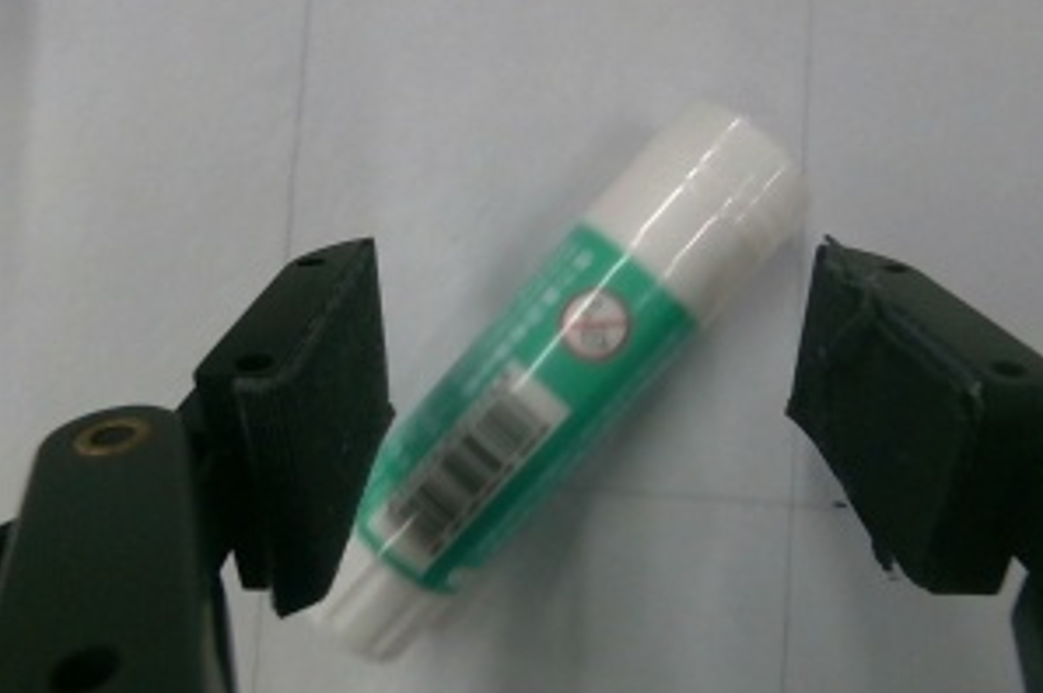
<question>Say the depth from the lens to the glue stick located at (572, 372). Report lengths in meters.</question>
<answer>0.11 meters</answer>
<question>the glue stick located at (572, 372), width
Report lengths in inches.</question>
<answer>1 inch</answer>
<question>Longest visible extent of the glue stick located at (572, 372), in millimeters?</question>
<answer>94 millimeters</answer>
